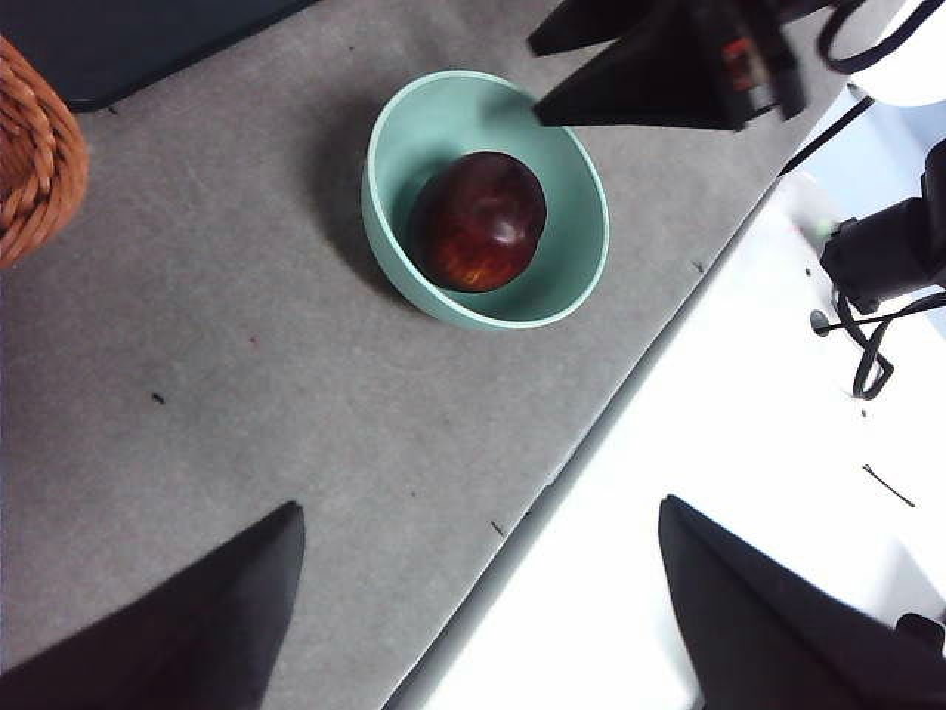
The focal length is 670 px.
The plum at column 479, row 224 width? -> About 2.3 inches.
